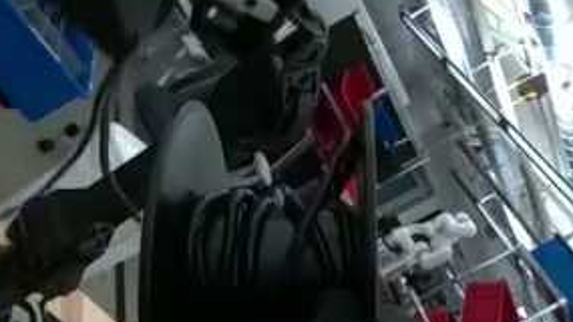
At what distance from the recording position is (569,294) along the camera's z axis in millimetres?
3062

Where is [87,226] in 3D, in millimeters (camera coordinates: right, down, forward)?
(-197, 65, 646)

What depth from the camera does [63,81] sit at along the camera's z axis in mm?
1985

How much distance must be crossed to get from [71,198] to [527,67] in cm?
486.1

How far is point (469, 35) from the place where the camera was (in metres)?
5.238

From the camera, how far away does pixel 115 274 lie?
2.886m

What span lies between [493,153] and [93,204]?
516.3 centimetres

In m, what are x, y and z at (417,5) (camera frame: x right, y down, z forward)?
(1.068, -1.261, 5.392)

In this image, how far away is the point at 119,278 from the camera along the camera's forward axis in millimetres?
2890

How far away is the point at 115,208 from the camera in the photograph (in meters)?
0.643

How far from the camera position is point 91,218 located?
64.4 cm

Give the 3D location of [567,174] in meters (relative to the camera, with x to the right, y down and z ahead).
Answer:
(2.231, 0.105, 5.090)

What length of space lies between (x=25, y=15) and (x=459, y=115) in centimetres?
428.5

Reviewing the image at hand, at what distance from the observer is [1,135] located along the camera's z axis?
2465 millimetres

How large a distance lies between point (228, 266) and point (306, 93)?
0.453m

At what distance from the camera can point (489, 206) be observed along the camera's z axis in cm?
523.7

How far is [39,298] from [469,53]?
499.0cm

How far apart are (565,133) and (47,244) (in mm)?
4844
